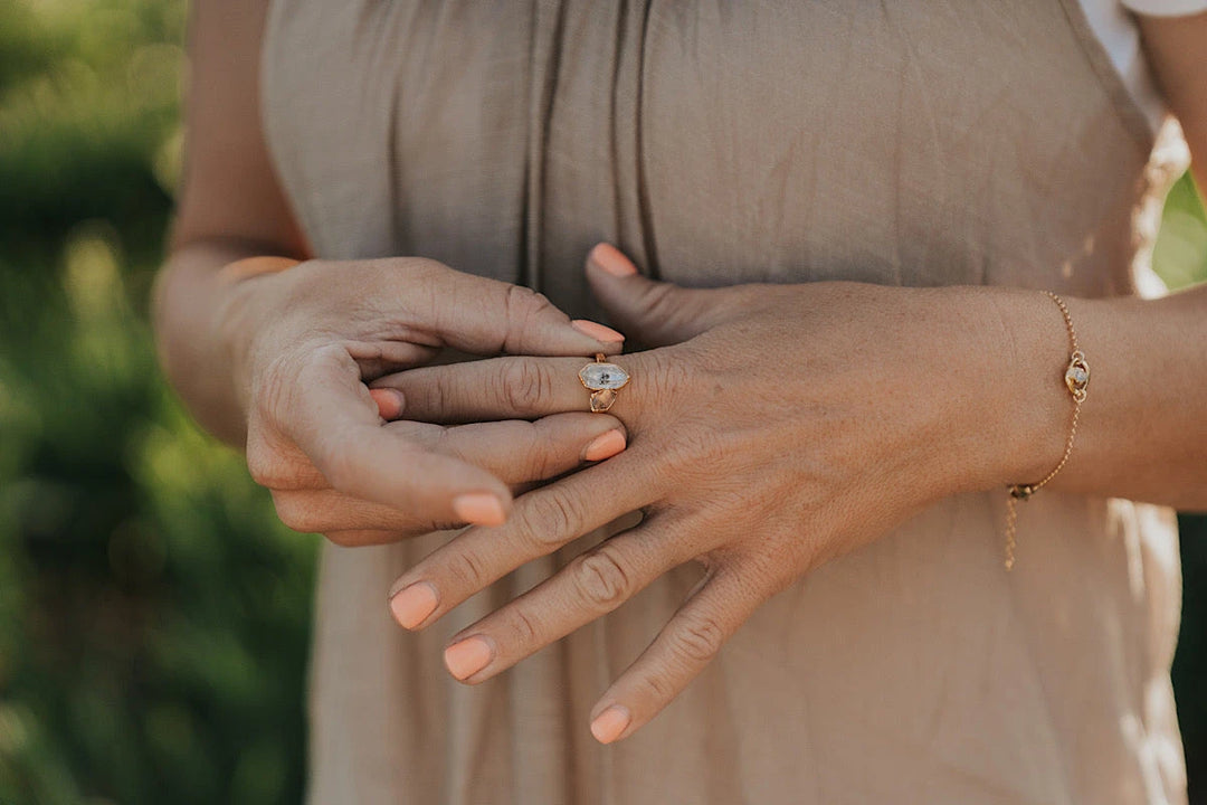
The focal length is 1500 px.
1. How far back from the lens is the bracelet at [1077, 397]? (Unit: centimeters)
Around 38.0 cm.
